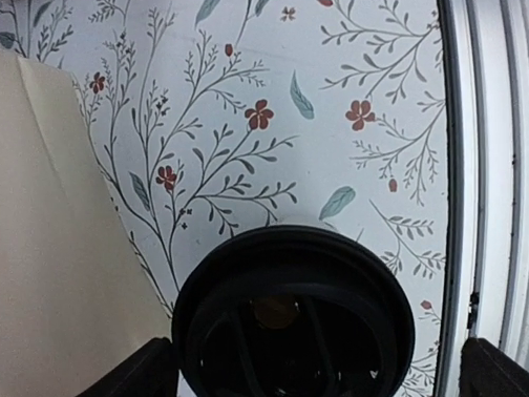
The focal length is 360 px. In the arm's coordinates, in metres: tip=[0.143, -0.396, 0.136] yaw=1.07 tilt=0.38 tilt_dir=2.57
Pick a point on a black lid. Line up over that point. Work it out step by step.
Black lid: pixel (293, 321)
Going straight down, the gripper lands at: (317, 343)
Offset right in the picture ~ -0.007 m
Offset up in the picture ~ 0.006 m
Picture right, in the arm's axes = (cos(yaw), sin(yaw)) = (cos(1.07), sin(1.07)) = (0.480, 0.877)
Picture up, in the arm's axes = (-sin(yaw), cos(yaw)) = (-0.877, 0.480)
Move = offset right * picture right + offset up * picture up = -0.007 * (0.480, 0.877) + 0.006 * (-0.877, 0.480) = (-0.009, -0.003) m
Target = tip + move = (0.143, -0.396) + (-0.009, -0.003) = (0.134, -0.399) m
Distance to move = sqrt((-0.009)**2 + (-0.003)**2) = 0.009 m
Lined up before the move (within 0.02 m)? 0.009 < 0.02, so yes
